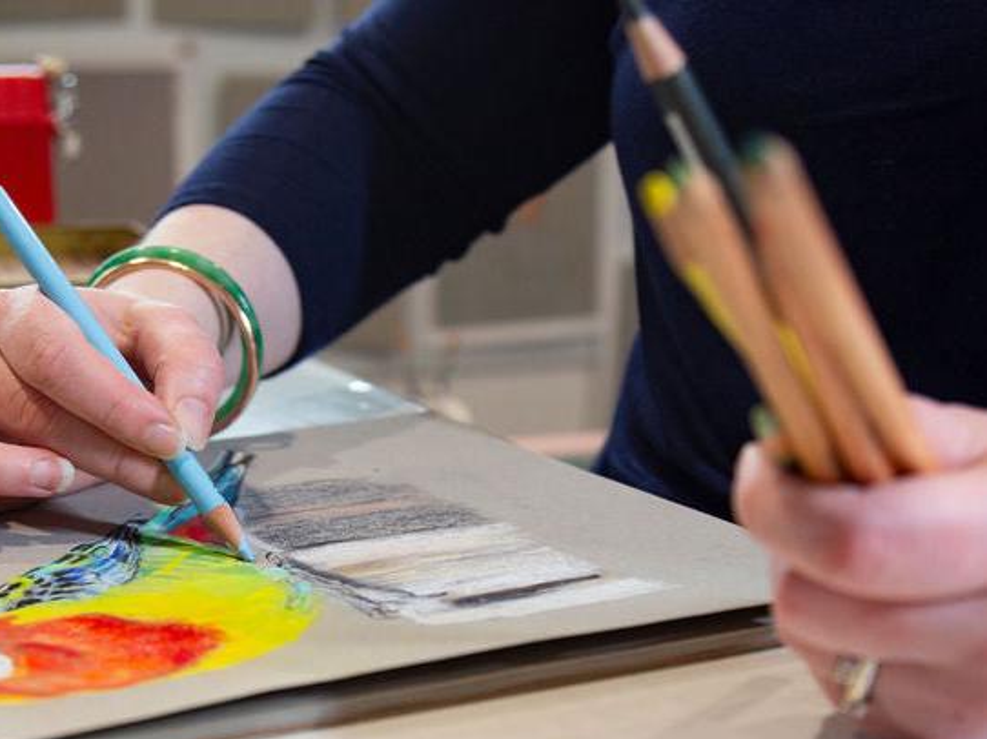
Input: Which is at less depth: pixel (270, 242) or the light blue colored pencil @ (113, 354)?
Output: The light blue colored pencil @ (113, 354)
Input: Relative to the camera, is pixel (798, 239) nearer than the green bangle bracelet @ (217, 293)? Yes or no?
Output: Yes
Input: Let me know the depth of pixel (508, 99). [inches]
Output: 39.1 inches
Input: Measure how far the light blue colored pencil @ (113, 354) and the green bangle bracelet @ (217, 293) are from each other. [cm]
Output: 11.3 centimetres
